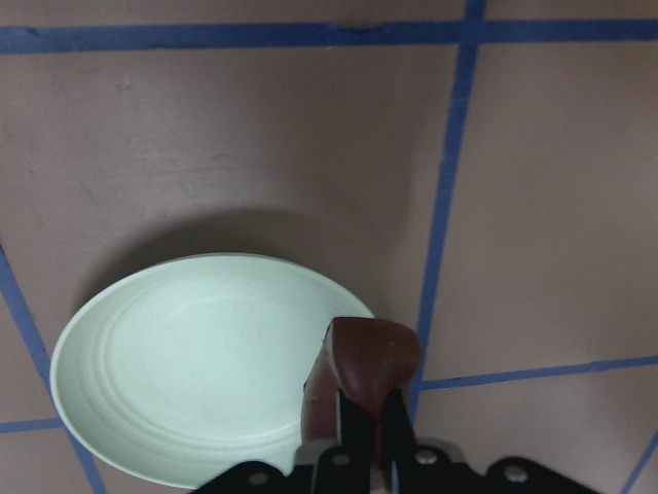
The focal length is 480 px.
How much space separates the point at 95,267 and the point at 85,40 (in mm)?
123

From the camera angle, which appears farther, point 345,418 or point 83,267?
point 83,267

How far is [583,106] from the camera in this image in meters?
0.26

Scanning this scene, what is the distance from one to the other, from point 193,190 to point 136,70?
0.07m

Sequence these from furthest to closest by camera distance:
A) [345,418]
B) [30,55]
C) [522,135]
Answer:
[522,135], [30,55], [345,418]

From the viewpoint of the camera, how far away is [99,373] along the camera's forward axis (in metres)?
0.31

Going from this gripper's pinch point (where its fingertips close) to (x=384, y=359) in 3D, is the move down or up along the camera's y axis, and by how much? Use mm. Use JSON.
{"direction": "up", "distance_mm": 23}

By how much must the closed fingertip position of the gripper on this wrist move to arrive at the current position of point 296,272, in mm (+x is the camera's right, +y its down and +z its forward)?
(-33, -44, 107)

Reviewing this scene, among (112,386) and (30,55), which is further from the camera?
(112,386)

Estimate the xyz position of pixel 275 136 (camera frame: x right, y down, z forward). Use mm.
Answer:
(-31, -57, 249)

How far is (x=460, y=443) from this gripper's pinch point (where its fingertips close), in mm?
288

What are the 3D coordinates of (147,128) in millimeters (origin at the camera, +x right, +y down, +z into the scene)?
(-93, -59, 237)

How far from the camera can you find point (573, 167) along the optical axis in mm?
284

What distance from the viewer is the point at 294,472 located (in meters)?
0.12

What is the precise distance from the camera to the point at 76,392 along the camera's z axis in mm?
306

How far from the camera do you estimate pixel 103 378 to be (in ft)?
1.02

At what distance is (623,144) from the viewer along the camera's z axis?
280mm

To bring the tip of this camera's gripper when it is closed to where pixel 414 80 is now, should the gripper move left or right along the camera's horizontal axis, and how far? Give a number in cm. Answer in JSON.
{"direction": "right", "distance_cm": 3.0}

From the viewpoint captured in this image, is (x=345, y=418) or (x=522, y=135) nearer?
(x=345, y=418)

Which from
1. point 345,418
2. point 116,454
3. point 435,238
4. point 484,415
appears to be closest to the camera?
point 345,418

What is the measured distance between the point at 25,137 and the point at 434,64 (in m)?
0.21

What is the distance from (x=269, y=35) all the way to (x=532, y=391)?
332mm

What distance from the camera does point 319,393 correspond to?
0.525ft

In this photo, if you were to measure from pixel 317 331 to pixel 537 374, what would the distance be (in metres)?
0.19

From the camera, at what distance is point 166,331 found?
30.1 centimetres

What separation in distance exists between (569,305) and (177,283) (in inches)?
10.63

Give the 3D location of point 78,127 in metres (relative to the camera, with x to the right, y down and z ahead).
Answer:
(-0.125, -0.058, 0.233)
